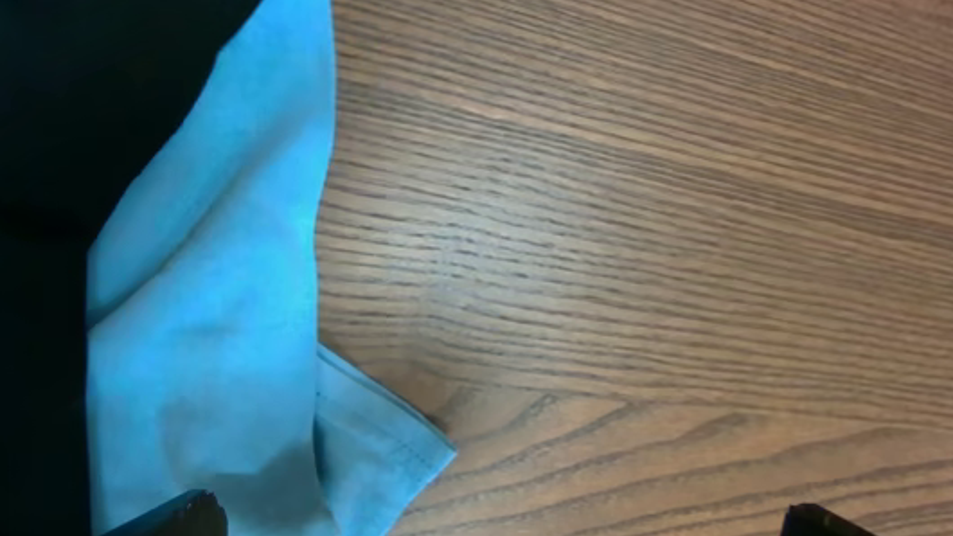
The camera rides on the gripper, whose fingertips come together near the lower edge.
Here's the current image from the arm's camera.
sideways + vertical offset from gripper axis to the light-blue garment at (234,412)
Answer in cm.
7.7 cm to the left, 2.5 cm down.
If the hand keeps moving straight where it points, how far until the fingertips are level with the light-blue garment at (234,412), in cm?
6.6 cm.
